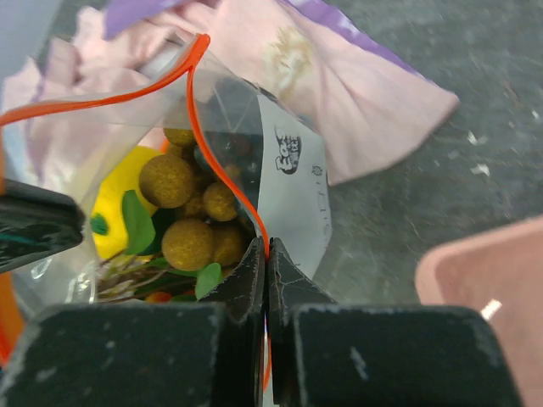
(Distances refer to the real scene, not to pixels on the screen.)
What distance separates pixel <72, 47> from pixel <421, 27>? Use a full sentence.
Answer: A straight line from pixel <72, 47> to pixel <421, 27> would be 40.1 cm long.
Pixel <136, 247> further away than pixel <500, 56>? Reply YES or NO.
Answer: NO
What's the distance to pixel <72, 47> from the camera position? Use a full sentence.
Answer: The estimated depth of pixel <72, 47> from the camera is 41.0 cm.
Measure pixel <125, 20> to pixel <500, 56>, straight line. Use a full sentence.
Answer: In the real scene, pixel <125, 20> and pixel <500, 56> are separated by 36.3 cm, point to point.
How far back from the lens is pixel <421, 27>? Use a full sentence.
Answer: As far as I can tell, pixel <421, 27> is 27.7 cm from the camera.
